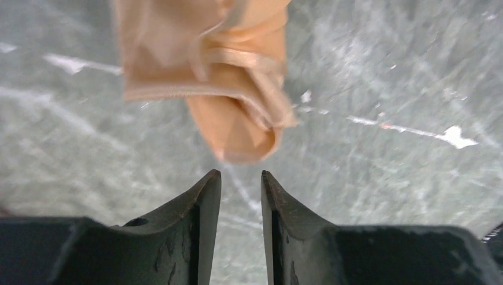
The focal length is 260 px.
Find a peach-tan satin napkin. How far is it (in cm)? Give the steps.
Position in the image: (203, 53)
Edges: (124, 81), (282, 81)
Span in pixels = 282 - 124 = 158 px
Real span ≈ 8.6 cm
Depth = focal length · real span / span in pixels = 260 · 8.6 / 158 = 14.2 cm
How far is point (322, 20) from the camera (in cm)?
15.5
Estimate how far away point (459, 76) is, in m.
0.176
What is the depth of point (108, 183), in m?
0.235
